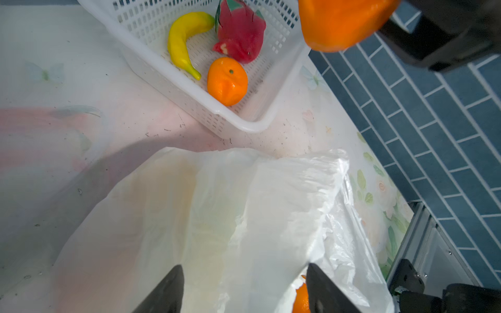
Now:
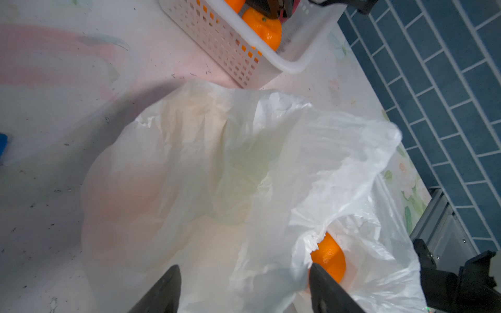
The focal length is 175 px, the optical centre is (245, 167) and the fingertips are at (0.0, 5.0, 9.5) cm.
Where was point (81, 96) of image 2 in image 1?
[52, 172]
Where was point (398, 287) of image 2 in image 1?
out of view
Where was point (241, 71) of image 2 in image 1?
[212, 124]
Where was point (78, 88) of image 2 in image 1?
[49, 164]
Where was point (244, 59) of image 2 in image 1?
[213, 118]
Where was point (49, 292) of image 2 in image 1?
out of view
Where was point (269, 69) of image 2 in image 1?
[236, 126]
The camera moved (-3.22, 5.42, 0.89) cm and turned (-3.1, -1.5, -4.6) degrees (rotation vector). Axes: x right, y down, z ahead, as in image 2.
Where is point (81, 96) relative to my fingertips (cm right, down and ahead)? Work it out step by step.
Match in image 1: (52, 172)
Lens distortion: small, but non-square pixels can throw off triangulation
Depth ≈ 20.9 cm
Right of the camera ≈ -19.5 cm
Down from the camera ≈ -8.0 cm
From the fingertips = (right, down, depth) - fingertips = (-19.5, -8.0, 20.9) - (0.0, 5.0, 9.5) = (-19.5, -13.0, 11.4) cm
Between the fingers? no
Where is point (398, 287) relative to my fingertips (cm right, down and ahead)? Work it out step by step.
Match in image 1: out of view, so can't triangulate
Depth ≈ 18.3 cm
Right of the camera ≈ 16.1 cm
Down from the camera ≈ 11.7 cm
From the fingertips = (right, down, depth) - fingertips = (16.1, 11.7, 18.3) - (0.0, 5.0, 9.5) = (16.1, 6.7, 8.8) cm
Between the fingers? no
